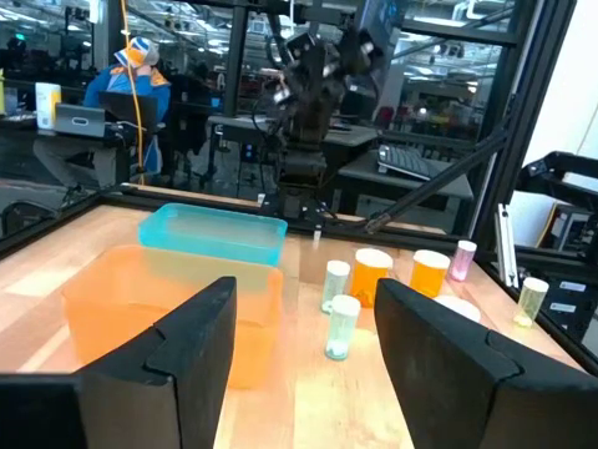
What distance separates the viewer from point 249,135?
1.330 meters

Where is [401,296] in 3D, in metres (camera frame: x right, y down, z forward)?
(0.023, 0.016, 0.091)

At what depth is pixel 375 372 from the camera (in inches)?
15.88

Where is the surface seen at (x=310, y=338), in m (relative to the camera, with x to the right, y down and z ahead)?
(0.012, 0.124, 0.439)

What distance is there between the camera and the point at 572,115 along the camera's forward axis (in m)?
1.561

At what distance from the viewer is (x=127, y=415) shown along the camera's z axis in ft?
0.148

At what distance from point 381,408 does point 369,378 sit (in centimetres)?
3.8

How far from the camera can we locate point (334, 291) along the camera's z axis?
19.31 inches

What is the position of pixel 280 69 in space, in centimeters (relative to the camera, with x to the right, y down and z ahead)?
(-2.7, -22.0, 57.3)

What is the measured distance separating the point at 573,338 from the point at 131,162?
2.036 meters

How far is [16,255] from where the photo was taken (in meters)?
0.506

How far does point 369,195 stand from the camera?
137.2 cm

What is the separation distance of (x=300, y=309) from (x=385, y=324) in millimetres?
406

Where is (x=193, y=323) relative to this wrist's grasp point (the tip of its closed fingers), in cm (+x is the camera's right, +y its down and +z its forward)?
(-2.3, -0.1, -3.4)

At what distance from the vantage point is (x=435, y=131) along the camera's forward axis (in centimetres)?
241.2

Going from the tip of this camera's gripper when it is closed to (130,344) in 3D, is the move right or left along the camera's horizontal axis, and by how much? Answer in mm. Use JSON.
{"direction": "left", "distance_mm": 31}

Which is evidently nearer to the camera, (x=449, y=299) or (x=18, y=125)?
(x=449, y=299)

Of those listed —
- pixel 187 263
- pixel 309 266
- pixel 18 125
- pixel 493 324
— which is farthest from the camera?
pixel 18 125

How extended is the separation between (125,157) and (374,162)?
4.275ft

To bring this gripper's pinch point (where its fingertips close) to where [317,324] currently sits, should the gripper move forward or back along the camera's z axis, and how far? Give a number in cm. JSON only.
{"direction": "forward", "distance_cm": 35.9}

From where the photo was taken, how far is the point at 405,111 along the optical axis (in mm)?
2408

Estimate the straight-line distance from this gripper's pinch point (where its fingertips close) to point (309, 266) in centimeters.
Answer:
51.6

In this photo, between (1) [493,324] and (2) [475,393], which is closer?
(2) [475,393]

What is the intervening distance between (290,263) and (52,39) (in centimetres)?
277.9

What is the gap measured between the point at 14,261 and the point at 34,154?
79.51 inches

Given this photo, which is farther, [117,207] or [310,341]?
[117,207]

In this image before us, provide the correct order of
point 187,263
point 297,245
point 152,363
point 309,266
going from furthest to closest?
point 297,245, point 309,266, point 187,263, point 152,363
